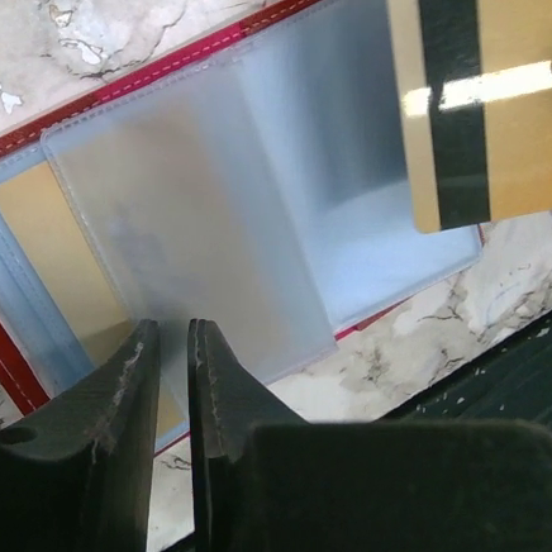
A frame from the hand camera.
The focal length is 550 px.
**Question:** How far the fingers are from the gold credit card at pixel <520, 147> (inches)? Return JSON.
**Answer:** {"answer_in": 3.8}

